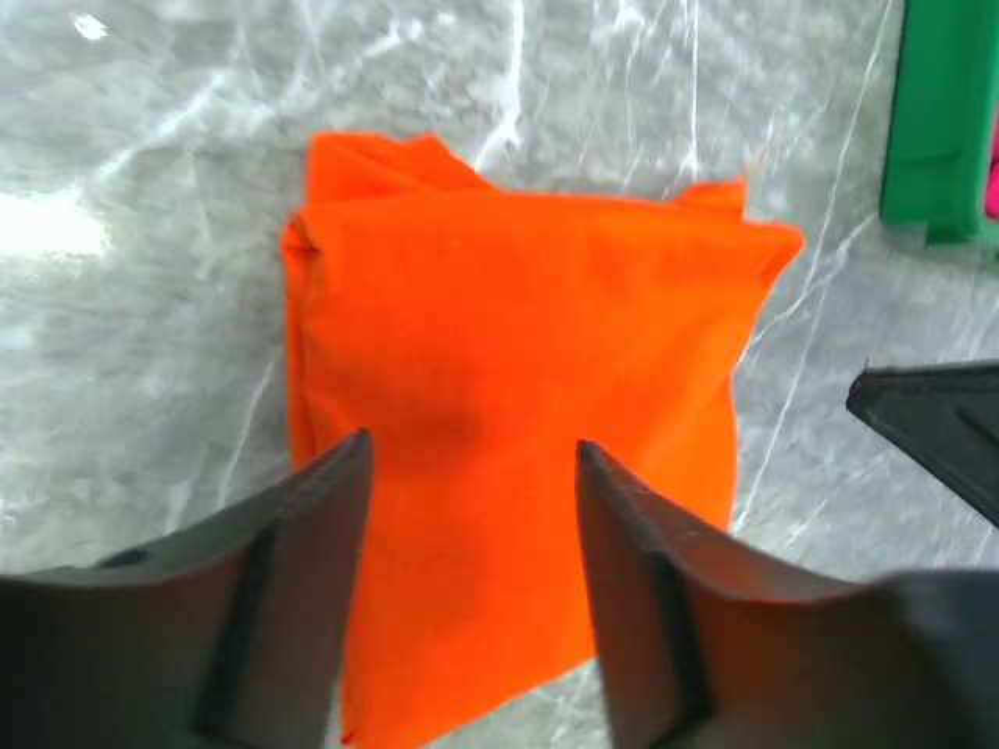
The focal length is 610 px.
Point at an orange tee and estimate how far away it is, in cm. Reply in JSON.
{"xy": [487, 326], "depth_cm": 22.1}
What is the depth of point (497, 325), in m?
0.22
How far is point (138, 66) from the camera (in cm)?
18.2
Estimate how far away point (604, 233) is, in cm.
22.1
